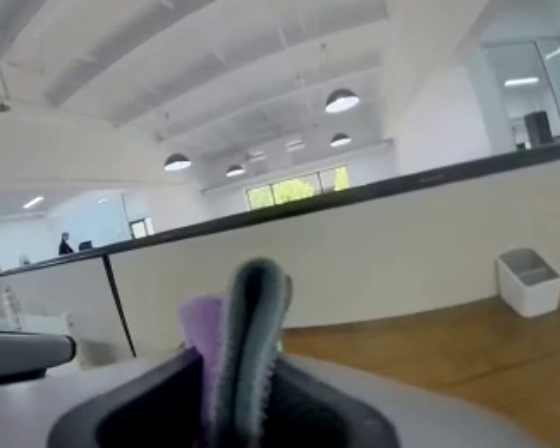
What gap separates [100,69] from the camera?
279.5 cm

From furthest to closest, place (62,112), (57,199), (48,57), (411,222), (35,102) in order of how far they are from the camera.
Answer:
(57,199) → (62,112) → (35,102) → (48,57) → (411,222)

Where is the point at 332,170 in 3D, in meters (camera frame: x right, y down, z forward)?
(1.219, -1.216, 5.916)

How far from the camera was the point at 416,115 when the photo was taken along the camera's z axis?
418.1 centimetres

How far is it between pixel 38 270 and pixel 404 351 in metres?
1.31

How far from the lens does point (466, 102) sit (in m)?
2.70

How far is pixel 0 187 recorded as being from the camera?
2.40m

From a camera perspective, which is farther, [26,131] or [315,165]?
[315,165]

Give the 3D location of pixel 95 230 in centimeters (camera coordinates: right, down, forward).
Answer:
(-413.1, 17.4, 490.3)

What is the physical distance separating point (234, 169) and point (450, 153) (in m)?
4.35

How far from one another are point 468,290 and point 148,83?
4681 millimetres

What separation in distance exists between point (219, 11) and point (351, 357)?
3.84 meters

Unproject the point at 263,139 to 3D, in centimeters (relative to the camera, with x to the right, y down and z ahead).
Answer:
(-37.2, -209.3, 623.3)

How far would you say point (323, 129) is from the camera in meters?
5.93

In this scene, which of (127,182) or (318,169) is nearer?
(127,182)

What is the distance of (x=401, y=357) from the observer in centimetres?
39.3

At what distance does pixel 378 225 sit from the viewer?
0.53 meters

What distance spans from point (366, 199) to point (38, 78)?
440.3 centimetres

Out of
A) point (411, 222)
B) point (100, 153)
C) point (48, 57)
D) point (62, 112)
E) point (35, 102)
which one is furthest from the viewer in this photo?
point (100, 153)

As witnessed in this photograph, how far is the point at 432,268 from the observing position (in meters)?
0.51

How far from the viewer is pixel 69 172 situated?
3475 mm

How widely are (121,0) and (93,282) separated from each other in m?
3.25

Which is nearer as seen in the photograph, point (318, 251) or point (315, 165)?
point (318, 251)
